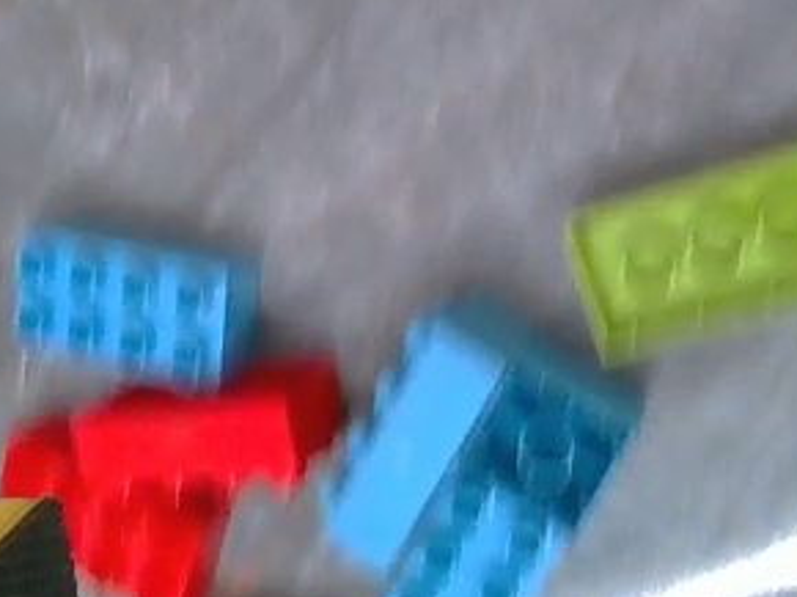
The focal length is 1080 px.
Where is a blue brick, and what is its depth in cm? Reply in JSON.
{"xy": [485, 551], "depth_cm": 25.9}
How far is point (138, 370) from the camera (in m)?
0.307
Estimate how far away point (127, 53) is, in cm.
29.5
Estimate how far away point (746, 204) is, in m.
0.240
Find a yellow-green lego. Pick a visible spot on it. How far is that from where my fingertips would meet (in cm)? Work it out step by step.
Where the fingertips would meet: at (455, 546), depth ≈ 9.3 cm
Yellow-green lego: at (724, 246), depth ≈ 24.3 cm
Ahead = object depth - fingertip depth = 24.3 - 9.3 = 15.0 cm
Right of the fingertips ≈ 6.1 cm
Down from the fingertips ≈ -1.2 cm
Total distance = √(ahead² + right² + down²) = √(15.0² + 6.1² + (-1.2)²) = 16.2 cm
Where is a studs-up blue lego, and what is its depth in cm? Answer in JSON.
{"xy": [160, 315], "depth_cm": 27.9}
